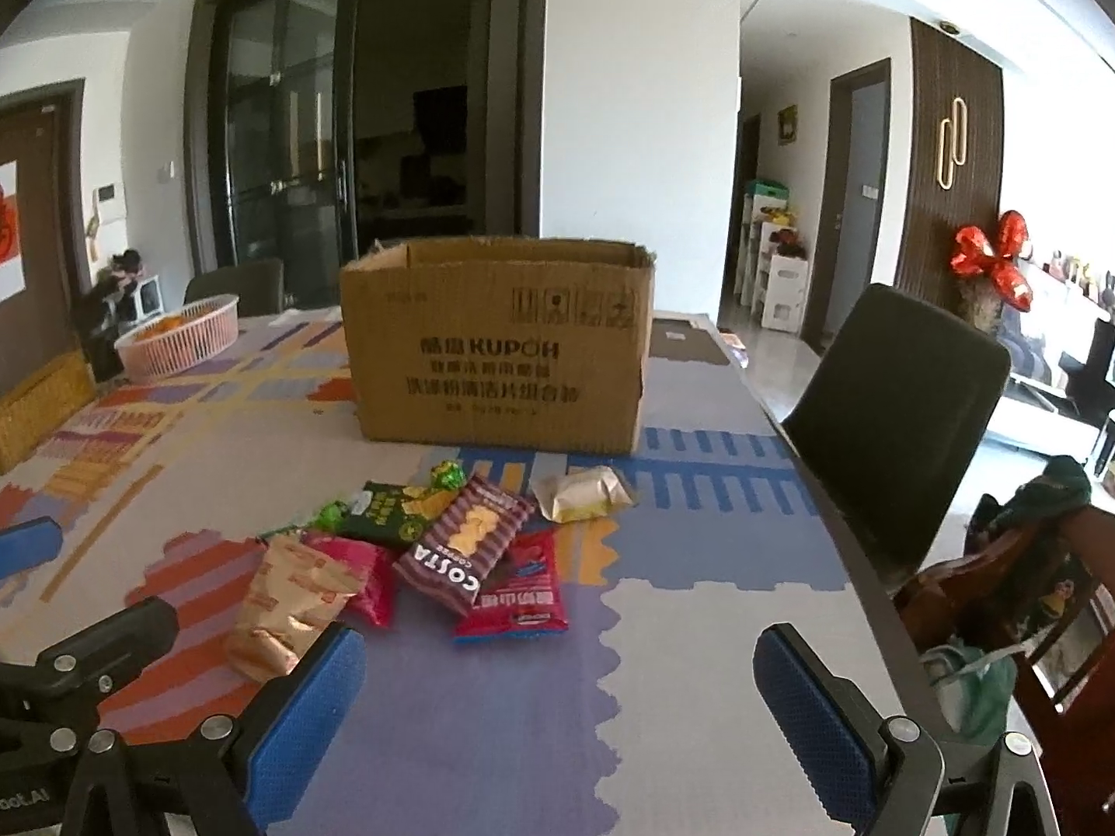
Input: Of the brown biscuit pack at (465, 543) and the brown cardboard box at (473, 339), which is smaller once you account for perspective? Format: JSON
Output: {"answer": "brown biscuit pack"}
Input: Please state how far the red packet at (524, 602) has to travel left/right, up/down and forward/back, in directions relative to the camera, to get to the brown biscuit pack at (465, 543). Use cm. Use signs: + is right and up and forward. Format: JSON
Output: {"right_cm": -3.4, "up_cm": 2.8, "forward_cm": 1.9}
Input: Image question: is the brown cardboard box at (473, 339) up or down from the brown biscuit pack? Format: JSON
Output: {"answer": "up"}
